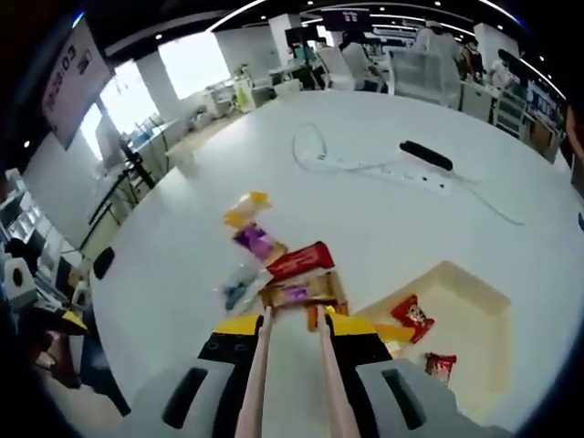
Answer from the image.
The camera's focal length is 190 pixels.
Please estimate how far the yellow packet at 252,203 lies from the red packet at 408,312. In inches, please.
10.0 inches
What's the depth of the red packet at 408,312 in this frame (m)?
0.150 meters
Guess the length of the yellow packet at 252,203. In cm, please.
8.0 centimeters
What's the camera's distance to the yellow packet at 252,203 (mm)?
293 millimeters
